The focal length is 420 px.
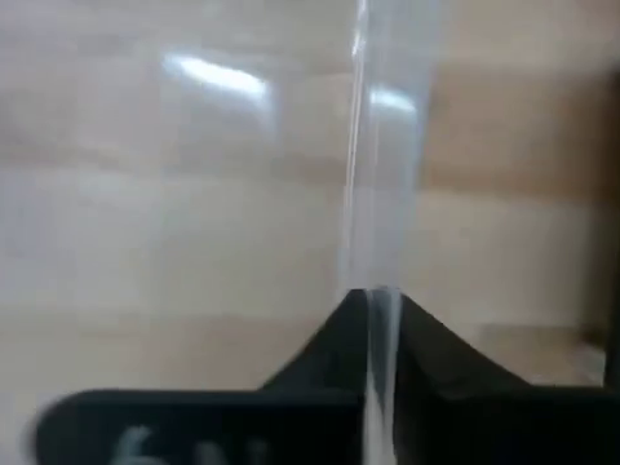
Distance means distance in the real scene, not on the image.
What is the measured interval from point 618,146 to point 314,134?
0.112 meters

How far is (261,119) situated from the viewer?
13.9cm

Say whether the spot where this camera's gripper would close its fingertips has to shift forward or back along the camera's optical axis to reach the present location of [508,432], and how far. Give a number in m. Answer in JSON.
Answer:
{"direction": "back", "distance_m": 0.071}

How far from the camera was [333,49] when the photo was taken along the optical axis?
0.456 ft

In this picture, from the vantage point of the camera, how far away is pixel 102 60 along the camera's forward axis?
13.5 cm

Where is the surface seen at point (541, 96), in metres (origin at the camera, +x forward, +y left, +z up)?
(0.145, -0.082, 0.048)

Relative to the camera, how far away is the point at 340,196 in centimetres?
14.3

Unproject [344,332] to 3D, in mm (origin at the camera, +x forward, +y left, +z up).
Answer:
(77, -6, -18)

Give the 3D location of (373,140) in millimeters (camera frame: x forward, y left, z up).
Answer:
(142, -22, 31)

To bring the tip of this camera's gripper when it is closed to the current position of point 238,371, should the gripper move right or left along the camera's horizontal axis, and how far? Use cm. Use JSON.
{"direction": "left", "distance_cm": 4.0}

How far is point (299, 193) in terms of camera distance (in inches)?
5.60

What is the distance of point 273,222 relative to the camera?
14.3 cm

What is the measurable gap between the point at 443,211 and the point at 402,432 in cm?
9.0

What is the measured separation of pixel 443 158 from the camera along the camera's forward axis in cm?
14.5

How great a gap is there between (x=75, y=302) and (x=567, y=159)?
6.99 inches

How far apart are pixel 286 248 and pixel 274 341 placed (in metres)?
0.033

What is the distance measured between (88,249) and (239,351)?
60 millimetres

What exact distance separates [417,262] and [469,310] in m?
0.027

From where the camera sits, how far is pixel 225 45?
137 millimetres

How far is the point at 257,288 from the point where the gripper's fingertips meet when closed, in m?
0.049

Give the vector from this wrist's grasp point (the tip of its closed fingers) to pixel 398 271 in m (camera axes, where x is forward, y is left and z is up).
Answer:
(0.038, -0.016, 0.006)

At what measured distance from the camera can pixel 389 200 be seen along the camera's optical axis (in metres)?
0.145
